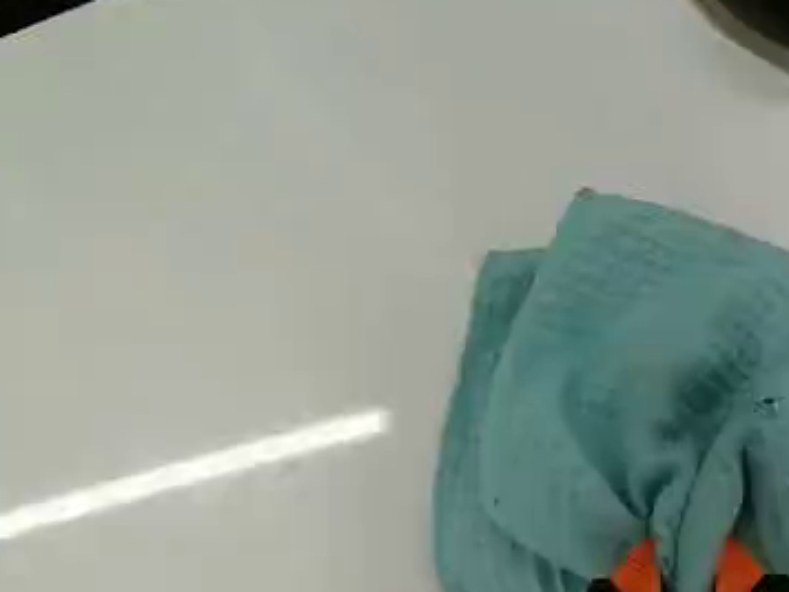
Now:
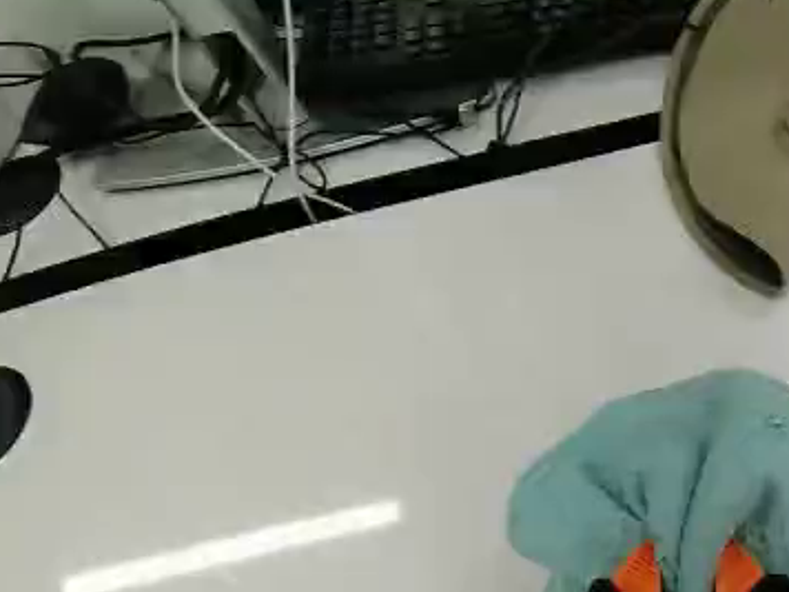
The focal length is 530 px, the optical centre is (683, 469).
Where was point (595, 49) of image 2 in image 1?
out of view
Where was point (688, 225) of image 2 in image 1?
out of view
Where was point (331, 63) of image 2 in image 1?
out of view
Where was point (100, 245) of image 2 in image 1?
out of view
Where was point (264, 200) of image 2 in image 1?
out of view
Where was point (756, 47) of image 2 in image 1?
out of view
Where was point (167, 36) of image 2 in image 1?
out of view
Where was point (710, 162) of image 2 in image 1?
out of view
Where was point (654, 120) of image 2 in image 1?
out of view
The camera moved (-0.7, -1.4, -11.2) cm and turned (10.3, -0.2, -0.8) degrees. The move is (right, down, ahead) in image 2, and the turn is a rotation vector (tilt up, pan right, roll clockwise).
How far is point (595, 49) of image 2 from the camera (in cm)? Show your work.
In image 1: out of view, so can't triangulate
Estimated depth ≈ 44.7 cm
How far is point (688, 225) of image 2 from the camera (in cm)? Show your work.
In image 1: out of view, so can't triangulate
Estimated depth ≈ 41.5 cm
